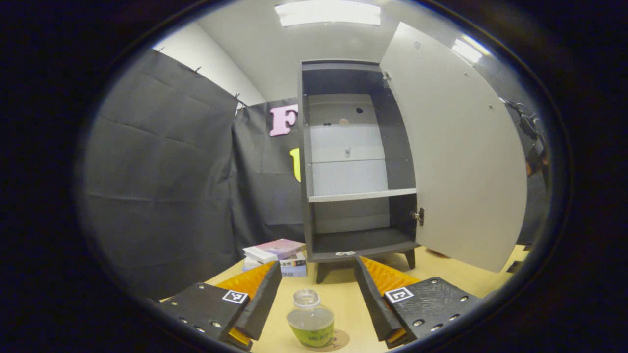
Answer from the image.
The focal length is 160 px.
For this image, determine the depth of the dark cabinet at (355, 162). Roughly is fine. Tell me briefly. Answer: Depth: 29 in.
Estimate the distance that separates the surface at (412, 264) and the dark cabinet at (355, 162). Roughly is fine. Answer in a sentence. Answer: That's roughly 23 in.
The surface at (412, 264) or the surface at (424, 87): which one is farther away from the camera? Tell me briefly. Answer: The surface at (412, 264), by depth.
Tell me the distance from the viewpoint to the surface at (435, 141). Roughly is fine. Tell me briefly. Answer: Somewhere near 12 in.
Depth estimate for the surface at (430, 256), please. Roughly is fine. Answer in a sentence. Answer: It's 18 in away.
